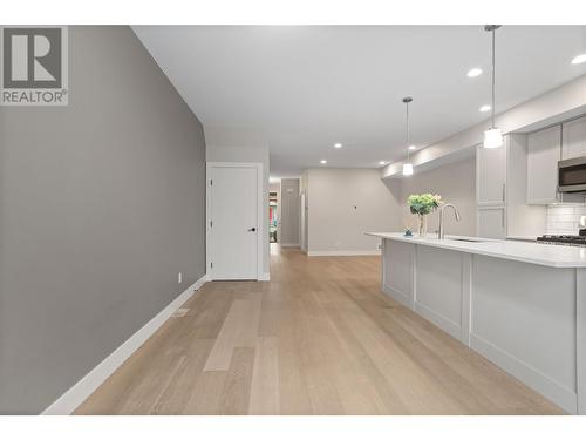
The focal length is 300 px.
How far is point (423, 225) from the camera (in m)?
3.887
